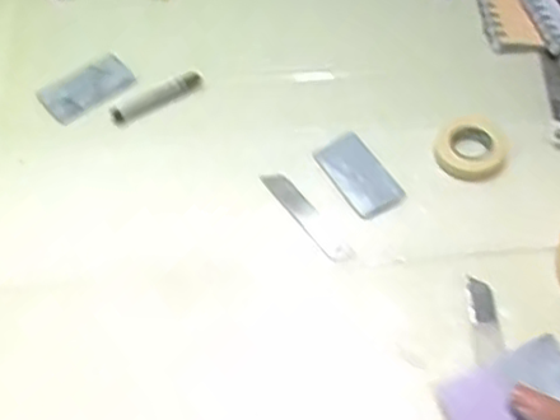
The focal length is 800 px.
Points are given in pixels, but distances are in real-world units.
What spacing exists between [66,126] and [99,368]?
0.218m

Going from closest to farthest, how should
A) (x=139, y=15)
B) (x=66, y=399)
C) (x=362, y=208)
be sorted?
(x=66, y=399), (x=362, y=208), (x=139, y=15)

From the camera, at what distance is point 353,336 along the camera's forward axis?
57.9 cm

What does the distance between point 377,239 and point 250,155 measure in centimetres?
13.3

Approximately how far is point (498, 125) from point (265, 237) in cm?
21.3

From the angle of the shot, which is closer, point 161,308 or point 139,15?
point 161,308

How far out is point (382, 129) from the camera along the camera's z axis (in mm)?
674

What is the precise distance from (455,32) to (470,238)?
223 mm

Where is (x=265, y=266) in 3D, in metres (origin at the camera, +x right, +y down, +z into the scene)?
(-0.011, 0.044, 0.615)

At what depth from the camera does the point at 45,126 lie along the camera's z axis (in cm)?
68.0

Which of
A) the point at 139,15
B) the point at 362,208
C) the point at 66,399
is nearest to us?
the point at 66,399

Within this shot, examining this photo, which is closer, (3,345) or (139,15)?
(3,345)

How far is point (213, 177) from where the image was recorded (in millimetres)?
660

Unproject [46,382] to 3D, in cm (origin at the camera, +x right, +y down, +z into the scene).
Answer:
(-16.5, 12.2, 56.8)

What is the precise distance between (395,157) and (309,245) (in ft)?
0.345

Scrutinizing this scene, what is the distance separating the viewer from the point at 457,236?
2.003ft

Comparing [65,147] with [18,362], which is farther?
[65,147]

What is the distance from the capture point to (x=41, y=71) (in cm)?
71.4

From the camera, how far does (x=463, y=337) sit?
56.5 centimetres

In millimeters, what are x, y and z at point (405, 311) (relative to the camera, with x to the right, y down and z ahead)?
(93, 75, 586)

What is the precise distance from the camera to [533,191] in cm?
61.3

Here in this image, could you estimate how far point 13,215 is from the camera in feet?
2.064

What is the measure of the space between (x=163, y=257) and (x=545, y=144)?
31.9cm
